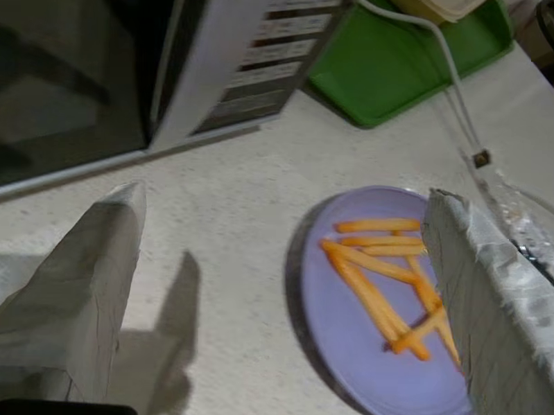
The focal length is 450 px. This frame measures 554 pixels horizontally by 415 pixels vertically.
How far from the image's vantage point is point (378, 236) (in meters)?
0.376

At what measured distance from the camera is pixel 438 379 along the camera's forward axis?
351mm

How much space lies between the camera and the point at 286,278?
1.043 feet

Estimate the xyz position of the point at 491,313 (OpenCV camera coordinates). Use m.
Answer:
(0.044, 0.022, 0.095)

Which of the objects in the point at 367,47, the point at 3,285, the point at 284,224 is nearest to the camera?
the point at 3,285

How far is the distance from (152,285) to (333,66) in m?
0.284

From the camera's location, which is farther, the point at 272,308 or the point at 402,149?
the point at 402,149

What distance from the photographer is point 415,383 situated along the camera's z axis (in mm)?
338

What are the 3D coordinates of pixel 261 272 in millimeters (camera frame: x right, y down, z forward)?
(-12, 46, 312)

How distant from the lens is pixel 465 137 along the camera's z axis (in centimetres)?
48.8

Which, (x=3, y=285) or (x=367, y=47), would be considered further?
(x=367, y=47)

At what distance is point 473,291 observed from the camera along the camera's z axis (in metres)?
0.102

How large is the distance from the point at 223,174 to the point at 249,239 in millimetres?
55

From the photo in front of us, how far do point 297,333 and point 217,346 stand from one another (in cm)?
5.8

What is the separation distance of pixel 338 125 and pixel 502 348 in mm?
334

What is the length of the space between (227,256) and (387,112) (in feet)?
0.776

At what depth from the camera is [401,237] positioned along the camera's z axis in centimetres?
38.6

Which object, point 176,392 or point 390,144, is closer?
point 176,392

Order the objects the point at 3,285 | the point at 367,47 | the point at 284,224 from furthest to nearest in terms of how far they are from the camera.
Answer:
the point at 367,47
the point at 284,224
the point at 3,285

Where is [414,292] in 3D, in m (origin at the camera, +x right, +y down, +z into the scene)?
(0.112, 0.070, 0.375)

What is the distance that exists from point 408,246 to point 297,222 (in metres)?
0.106

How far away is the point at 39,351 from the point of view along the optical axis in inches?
2.71

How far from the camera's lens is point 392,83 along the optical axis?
47.5cm
